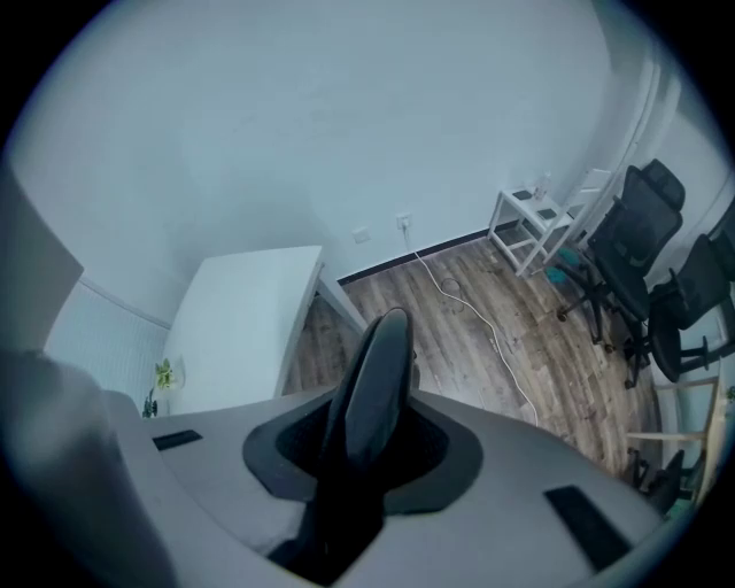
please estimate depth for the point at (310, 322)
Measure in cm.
123.4 cm
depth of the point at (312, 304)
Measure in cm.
129.1 cm
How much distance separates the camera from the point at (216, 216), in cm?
59.0 cm
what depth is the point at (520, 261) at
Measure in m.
1.087 m
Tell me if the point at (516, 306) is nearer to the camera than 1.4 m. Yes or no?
yes
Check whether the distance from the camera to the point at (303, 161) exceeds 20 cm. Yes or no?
yes
